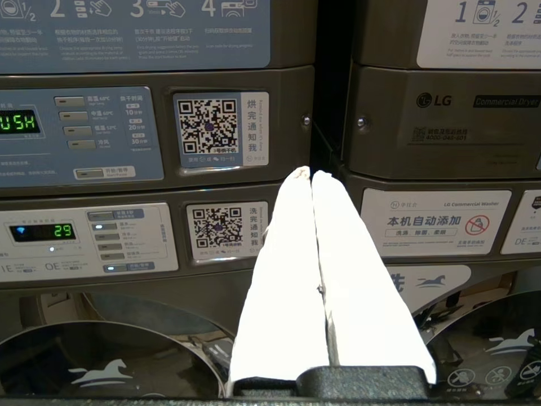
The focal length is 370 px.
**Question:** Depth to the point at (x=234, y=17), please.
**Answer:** 35.5 centimeters.

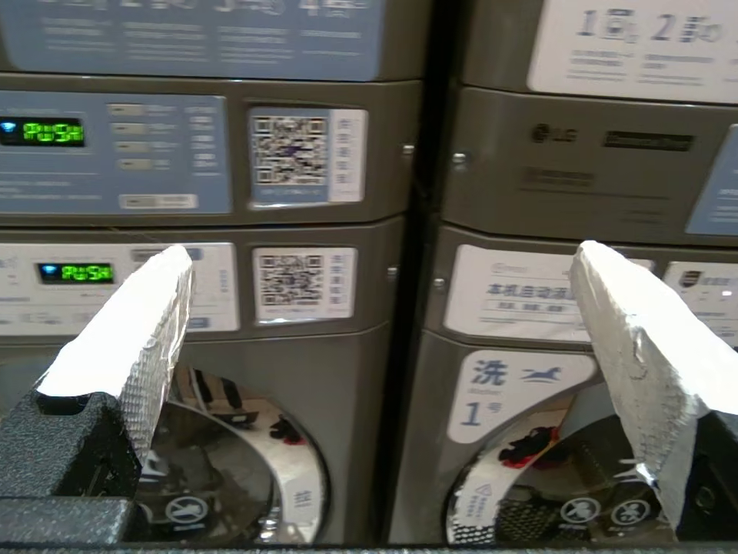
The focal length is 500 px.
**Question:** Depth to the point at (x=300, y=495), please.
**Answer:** 68.5 centimeters.

